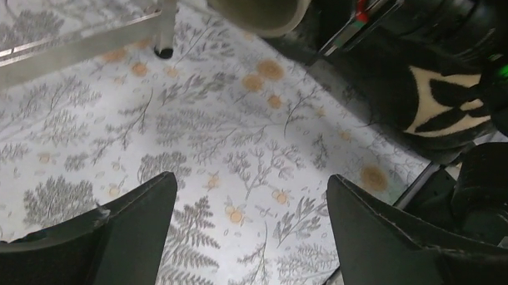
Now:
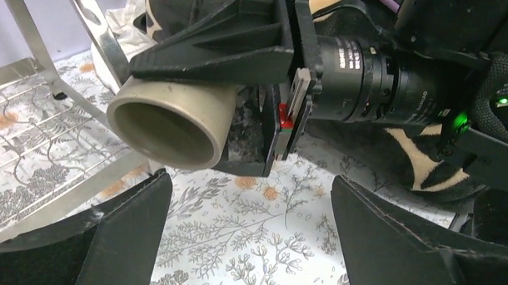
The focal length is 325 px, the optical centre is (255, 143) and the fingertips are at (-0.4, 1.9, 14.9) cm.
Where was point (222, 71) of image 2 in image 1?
out of view
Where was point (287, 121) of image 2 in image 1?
[364, 14]
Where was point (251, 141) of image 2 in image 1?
[308, 26]
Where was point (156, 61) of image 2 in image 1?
out of view
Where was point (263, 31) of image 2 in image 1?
out of view
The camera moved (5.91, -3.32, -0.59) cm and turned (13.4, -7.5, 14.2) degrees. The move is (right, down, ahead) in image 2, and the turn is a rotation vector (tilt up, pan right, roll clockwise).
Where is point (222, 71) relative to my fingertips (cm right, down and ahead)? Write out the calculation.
Match in image 1: out of view, so can't triangulate
Estimated depth: about 15.7 cm
Right of the camera = (x - centre x) * depth / focal length = (222 - 255) * 15.7 / 325 = -1.6 cm
Down from the camera = (y - centre y) * depth / focal length = (71 - 143) * 15.7 / 325 = -3.5 cm
From the fingertips = (right, down, depth) - fingertips = (-1.6, -3.5, 15.7) - (-0.4, 1.9, 14.9) = (-1.2, -5.4, 0.8) cm
Would closing now pinch that exact spot? no
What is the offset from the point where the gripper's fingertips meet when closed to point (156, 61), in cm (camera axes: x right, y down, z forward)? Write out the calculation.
Match in image 1: out of view, so can't triangulate
Estimated depth: about 15.9 cm
Right of the camera = (x - centre x) * depth / focal length = (156 - 255) * 15.9 / 325 = -4.8 cm
Down from the camera = (y - centre y) * depth / focal length = (61 - 143) * 15.9 / 325 = -4.0 cm
From the fingertips = (right, down, depth) - fingertips = (-4.8, -4.0, 15.9) - (-0.4, 1.9, 14.9) = (-4.4, -5.9, 1.0) cm
Would closing now pinch that exact spot? no
